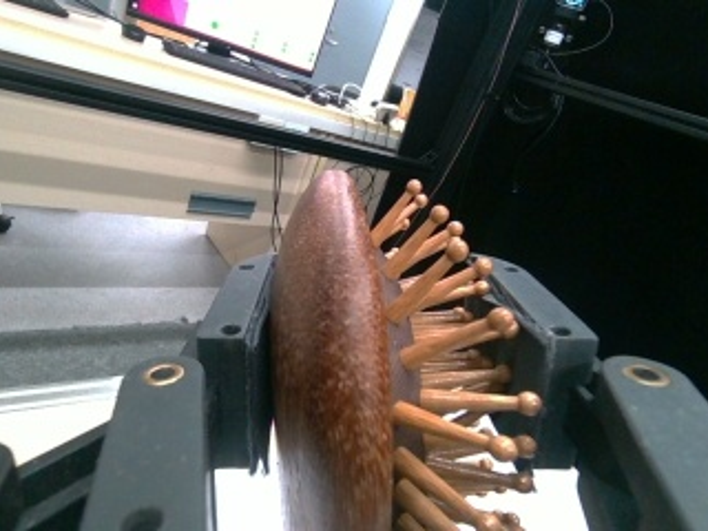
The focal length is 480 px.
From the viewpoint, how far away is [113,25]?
131.3 centimetres

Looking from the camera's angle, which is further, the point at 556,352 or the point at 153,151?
the point at 153,151

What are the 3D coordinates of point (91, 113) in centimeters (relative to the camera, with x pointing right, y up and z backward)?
(-61.8, 35.7, -109.0)

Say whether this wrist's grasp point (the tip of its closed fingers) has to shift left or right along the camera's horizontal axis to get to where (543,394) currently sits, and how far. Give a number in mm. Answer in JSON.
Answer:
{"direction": "right", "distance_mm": 29}

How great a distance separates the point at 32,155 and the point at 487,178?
1187 mm

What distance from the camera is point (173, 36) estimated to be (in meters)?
1.393

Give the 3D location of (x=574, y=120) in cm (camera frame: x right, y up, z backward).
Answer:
(56.6, 37.5, -127.1)

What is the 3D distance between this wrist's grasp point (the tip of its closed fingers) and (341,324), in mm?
40

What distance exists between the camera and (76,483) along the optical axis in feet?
0.213

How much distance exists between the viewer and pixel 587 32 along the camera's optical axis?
48.44 inches

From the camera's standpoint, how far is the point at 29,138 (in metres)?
1.049

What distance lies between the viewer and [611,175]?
1.198 m

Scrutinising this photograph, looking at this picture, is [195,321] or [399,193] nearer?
[399,193]

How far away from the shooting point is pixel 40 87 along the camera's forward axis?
75.0 centimetres

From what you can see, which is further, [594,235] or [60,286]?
[60,286]

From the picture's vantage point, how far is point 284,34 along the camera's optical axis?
5.071ft

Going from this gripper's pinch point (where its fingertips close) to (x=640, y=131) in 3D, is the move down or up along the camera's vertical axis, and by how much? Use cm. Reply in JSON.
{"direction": "up", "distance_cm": 31.6}

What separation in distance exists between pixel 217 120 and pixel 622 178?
94.6 cm

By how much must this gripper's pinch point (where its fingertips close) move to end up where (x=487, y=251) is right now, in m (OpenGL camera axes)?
(0.402, 0.051, -1.379)

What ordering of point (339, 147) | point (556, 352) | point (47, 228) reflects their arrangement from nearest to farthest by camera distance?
point (556, 352) < point (339, 147) < point (47, 228)

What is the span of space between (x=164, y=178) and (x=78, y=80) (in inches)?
19.72

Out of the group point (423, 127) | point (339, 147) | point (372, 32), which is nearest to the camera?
point (339, 147)

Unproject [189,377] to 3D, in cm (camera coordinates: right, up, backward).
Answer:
(-2.5, -1.7, -7.0)

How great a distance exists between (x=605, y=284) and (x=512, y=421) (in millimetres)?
1280

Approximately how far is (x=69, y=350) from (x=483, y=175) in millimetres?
1227

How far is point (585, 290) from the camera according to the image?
1261mm

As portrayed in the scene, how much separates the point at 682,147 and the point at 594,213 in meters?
0.236
